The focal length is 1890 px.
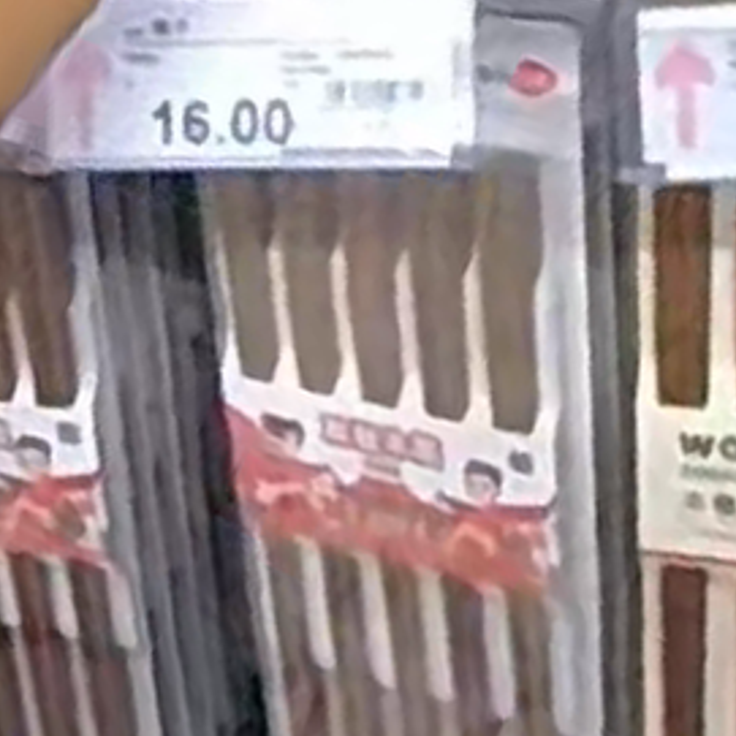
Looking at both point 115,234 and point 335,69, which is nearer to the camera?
point 335,69

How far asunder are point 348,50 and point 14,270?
18.7 cm

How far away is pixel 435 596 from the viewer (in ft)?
1.945

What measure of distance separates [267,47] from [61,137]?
0.050 m

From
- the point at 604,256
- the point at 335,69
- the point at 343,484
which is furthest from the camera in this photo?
the point at 343,484

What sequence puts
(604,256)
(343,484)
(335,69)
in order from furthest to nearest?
(343,484) > (604,256) > (335,69)

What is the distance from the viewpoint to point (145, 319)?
0.593 metres

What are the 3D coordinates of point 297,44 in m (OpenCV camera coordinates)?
(-0.015, -0.069, 0.402)

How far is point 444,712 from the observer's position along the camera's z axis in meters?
0.613

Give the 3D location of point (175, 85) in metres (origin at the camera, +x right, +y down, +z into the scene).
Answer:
(-0.042, -0.061, 0.408)

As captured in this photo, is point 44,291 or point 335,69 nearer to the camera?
point 335,69

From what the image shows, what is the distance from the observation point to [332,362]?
0.561 metres

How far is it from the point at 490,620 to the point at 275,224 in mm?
135

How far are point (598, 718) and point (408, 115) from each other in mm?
258

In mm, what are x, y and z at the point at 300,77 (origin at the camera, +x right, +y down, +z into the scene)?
(-14, -62, 402)

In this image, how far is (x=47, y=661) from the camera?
0.634 meters

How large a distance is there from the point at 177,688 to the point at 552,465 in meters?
0.182

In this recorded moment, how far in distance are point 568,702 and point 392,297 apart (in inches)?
5.47

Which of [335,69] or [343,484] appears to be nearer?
[335,69]

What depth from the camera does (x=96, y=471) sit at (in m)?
0.576

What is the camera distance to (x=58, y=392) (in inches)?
22.34

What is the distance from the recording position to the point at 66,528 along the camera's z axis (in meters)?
0.588

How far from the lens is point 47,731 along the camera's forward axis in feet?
2.132
